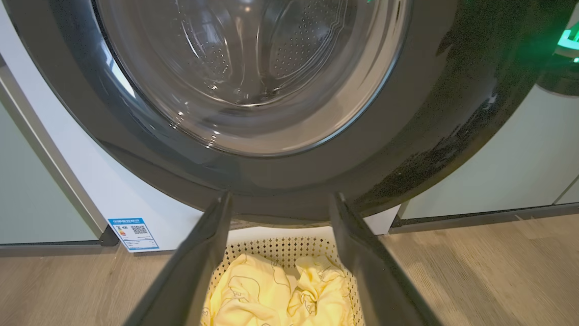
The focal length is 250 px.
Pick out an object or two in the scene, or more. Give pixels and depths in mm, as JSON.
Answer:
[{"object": "washing machine", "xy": [121, 193], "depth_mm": 423}, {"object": "white sticker", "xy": [134, 234], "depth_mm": 501}]

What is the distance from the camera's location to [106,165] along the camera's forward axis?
0.381m

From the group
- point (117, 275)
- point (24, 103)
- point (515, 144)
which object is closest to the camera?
point (24, 103)

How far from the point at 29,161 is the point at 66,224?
161 millimetres

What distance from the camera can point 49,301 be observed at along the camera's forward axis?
49.0cm

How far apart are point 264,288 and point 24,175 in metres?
0.444

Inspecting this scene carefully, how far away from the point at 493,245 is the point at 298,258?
1.633 ft

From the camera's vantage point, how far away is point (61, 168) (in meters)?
0.379

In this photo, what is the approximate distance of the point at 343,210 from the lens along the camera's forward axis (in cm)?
8.7

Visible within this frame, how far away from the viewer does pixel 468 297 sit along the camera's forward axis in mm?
508

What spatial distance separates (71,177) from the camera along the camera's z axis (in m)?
0.392

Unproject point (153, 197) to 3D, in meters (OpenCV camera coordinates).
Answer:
(-0.242, 0.061, 0.435)

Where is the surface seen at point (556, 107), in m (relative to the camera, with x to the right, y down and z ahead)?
(0.445, -0.092, 0.404)

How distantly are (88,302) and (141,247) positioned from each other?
0.149 meters

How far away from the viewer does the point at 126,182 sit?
0.408 metres

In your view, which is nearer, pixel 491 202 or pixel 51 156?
pixel 51 156

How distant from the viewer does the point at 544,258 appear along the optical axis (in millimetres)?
580

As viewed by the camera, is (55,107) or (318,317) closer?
(55,107)
